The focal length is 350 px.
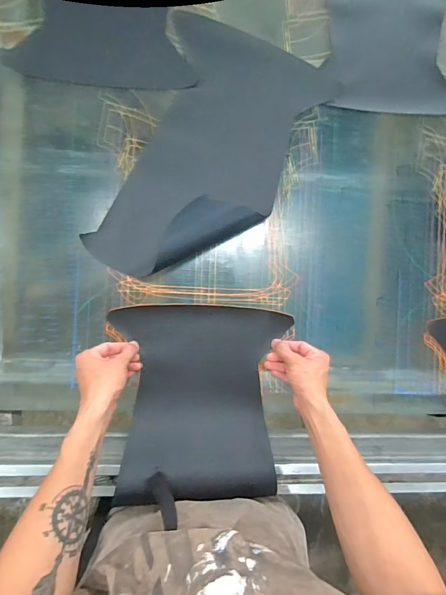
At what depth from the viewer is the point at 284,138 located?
0.613 meters

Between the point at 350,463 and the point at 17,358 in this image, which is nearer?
the point at 350,463

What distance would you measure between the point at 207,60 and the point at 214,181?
0.678 ft

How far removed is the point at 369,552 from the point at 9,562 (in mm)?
375

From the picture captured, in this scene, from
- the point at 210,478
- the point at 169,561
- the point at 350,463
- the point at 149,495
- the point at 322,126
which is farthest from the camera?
the point at 322,126

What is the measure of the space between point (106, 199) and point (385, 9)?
2.056 feet

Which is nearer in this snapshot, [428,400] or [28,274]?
[28,274]

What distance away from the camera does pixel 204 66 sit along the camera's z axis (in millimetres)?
604

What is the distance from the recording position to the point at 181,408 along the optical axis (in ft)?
1.932

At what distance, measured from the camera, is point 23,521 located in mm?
364

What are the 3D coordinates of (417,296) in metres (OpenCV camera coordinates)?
(0.361, -0.001, 0.642)

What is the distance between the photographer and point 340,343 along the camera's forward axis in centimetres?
63.0

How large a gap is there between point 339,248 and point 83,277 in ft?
1.496

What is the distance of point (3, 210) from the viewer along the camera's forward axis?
56.6 cm

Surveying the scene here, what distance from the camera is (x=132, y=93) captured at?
23.42 inches

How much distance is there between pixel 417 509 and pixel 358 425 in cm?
47.0

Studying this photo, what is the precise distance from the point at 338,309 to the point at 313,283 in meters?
0.065

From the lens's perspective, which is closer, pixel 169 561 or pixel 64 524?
pixel 169 561

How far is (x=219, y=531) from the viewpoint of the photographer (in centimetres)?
35.6

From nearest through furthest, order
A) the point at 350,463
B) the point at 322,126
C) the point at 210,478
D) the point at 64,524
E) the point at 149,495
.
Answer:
1. the point at 64,524
2. the point at 350,463
3. the point at 149,495
4. the point at 210,478
5. the point at 322,126

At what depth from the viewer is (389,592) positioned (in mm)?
348

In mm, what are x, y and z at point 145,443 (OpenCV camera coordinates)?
(-127, 239, 562)

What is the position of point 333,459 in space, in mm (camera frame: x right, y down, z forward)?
(147, 217, 461)
